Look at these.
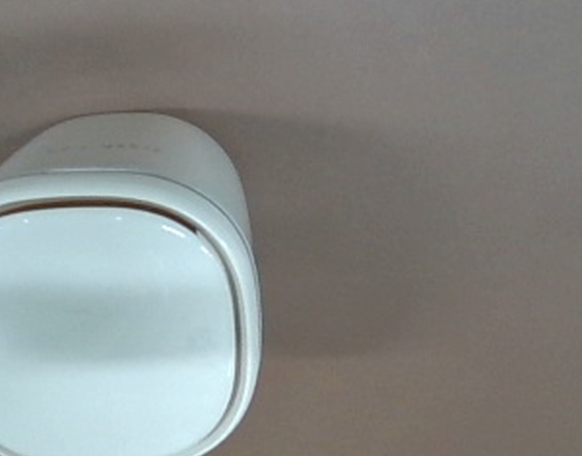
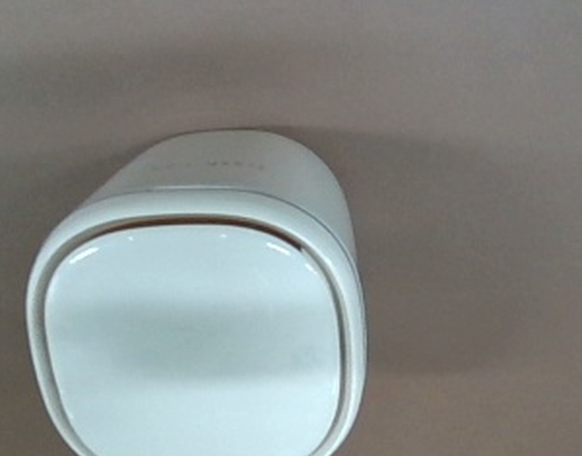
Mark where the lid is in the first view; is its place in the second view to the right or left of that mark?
Right.
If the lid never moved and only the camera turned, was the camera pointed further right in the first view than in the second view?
Yes.
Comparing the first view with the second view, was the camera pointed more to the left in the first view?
No.
